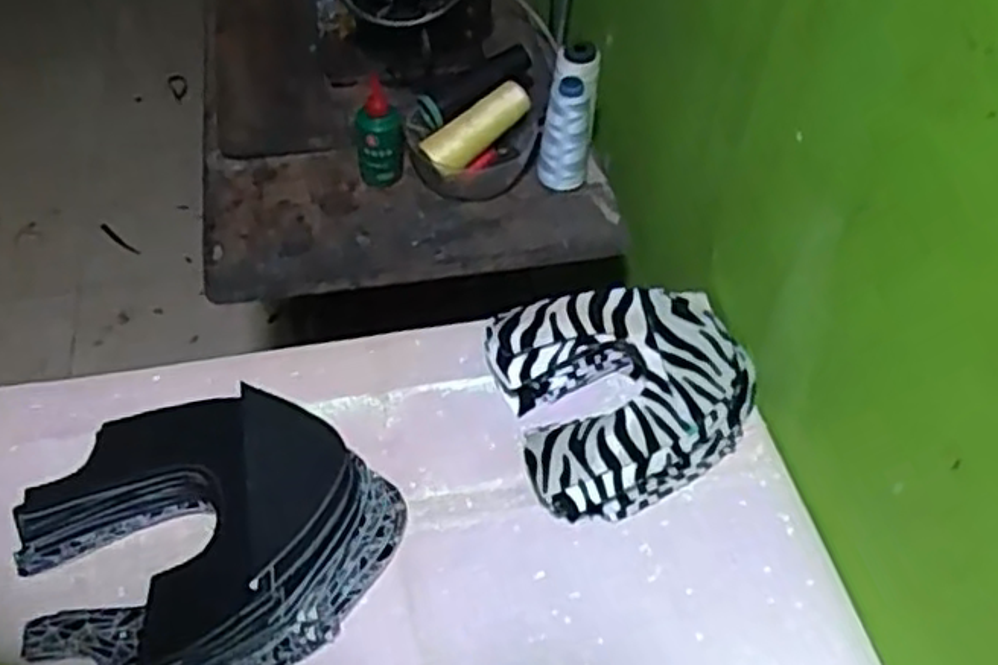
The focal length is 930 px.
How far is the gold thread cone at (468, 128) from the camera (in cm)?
87.0
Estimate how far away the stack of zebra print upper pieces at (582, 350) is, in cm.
69.4
